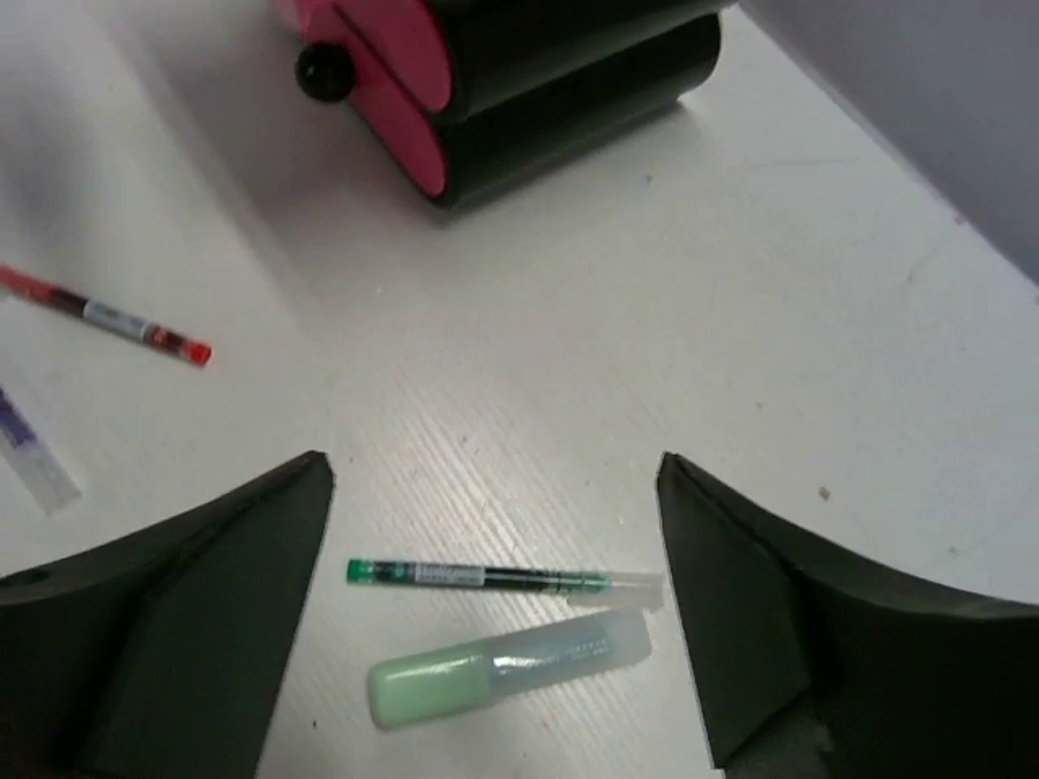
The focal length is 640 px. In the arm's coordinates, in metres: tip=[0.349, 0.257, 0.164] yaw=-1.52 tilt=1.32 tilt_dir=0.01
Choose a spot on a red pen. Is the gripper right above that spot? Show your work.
Red pen: pixel (106, 317)
Spot straight below the gripper: (450, 569)
Gap right in the image ≈ -0.168 m
Gap up in the image ≈ 0.109 m
Image right, in the arm's axes = (cos(yaw), sin(yaw)) = (cos(-1.52), sin(-1.52)) = (0.051, -0.999)
Image up, in the arm's axes = (-sin(yaw), cos(yaw)) = (0.999, 0.051)
Move = gap right × image right + gap up × image up = -0.168 × (0.051, -0.999) + 0.109 × (0.999, 0.051) = (0.100, 0.173) m
New position = tip + move = (0.349, 0.257) + (0.100, 0.173) = (0.449, 0.430) m
Distance to move = √(0.100² + 0.173²) = 0.200 m
Lined up (within 0.02 m)? 0.200 ≥ 0.02, so no
